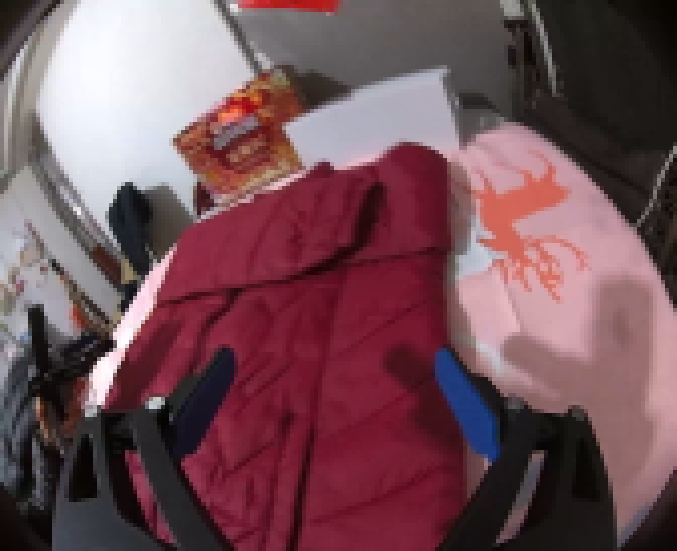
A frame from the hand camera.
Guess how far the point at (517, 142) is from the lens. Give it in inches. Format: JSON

{"answer_in": 12.2}

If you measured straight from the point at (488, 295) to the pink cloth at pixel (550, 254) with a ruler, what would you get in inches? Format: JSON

{"answer_in": 3.1}

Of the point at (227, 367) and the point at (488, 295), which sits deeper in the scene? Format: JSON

{"answer": "point at (488, 295)"}

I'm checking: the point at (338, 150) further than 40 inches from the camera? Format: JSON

{"answer": false}

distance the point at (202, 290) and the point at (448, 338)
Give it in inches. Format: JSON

{"answer_in": 11.7}

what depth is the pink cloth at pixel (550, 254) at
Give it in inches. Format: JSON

{"answer_in": 6.9}

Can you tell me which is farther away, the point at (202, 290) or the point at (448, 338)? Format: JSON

{"answer": "point at (202, 290)"}

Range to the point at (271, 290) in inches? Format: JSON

{"answer_in": 10.3}

